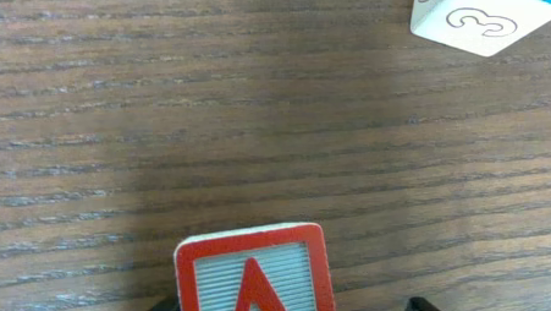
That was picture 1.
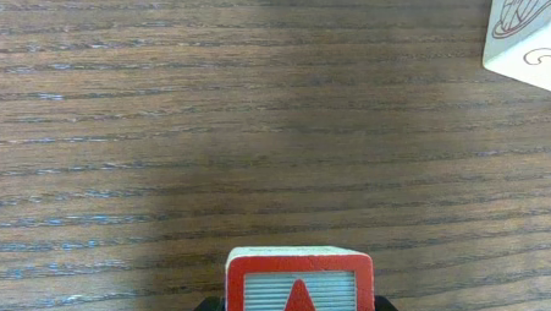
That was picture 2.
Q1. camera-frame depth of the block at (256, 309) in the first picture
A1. 7.4 centimetres

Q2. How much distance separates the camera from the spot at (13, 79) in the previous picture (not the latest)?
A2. 10.4 centimetres

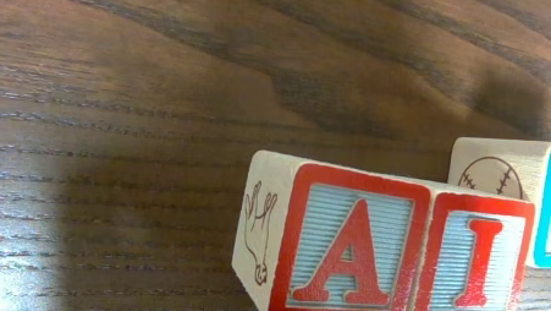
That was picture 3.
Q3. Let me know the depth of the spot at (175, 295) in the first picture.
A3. 10.1 centimetres

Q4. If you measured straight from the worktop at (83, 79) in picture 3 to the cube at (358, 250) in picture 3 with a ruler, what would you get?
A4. 6.5 centimetres

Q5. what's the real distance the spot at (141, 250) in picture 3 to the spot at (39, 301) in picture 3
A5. 2.3 centimetres

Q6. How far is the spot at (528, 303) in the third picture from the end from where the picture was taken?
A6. 11.6 centimetres

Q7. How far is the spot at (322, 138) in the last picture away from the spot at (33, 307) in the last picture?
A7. 7.5 centimetres

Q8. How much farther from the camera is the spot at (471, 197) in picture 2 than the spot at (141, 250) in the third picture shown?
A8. 2.7 centimetres

